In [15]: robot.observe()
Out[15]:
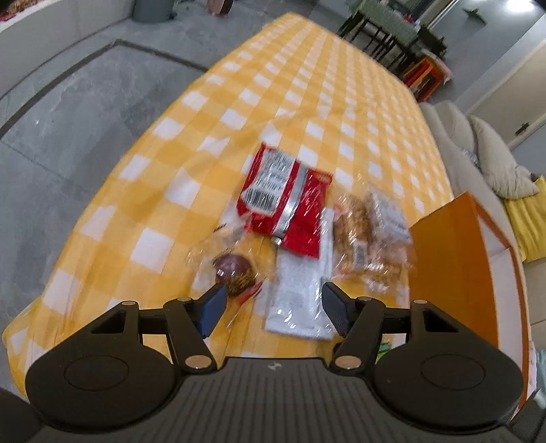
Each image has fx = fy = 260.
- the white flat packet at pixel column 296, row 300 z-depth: 8.1 inches
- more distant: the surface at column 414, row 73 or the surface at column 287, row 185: The surface at column 414, row 73
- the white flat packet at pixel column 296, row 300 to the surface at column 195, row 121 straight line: 8.4 inches
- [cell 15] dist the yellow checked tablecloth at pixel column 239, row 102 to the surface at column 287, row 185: 6.1 inches
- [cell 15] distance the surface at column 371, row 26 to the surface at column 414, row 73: 61.5 inches
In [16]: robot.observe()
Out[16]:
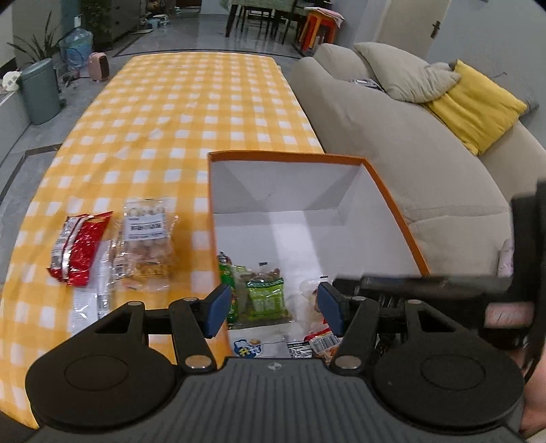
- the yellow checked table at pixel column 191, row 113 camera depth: 20.4 inches
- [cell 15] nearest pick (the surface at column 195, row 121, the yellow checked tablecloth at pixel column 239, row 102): The surface at column 195, row 121
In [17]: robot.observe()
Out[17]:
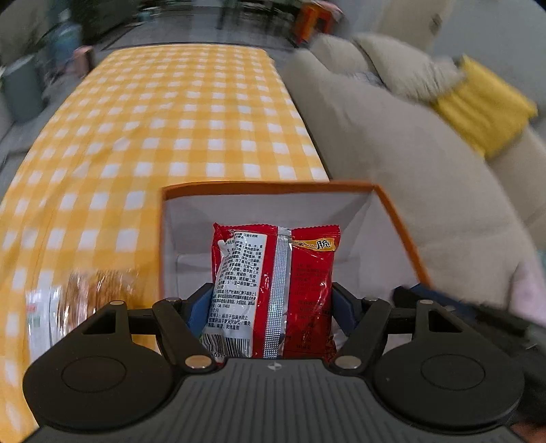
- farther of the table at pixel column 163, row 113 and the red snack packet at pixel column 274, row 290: The table
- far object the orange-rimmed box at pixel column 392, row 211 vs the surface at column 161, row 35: The surface at column 161, row 35
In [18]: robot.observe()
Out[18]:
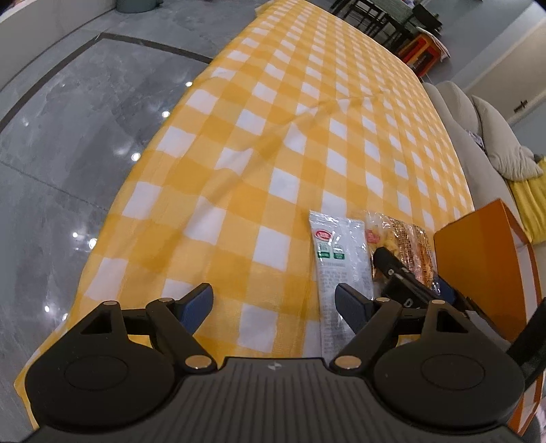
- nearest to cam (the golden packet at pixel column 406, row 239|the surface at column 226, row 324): The surface at column 226, row 324
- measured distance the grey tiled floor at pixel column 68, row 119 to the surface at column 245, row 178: 29.4 inches
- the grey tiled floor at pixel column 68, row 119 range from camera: 21.1 inches
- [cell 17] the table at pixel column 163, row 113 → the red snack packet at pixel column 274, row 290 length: 17.8 inches
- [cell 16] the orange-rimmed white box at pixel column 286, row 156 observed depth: 11.8 inches
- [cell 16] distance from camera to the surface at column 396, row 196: 21.6 inches
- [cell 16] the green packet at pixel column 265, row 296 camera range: 10.7 inches
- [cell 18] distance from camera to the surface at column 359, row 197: 10.3 inches
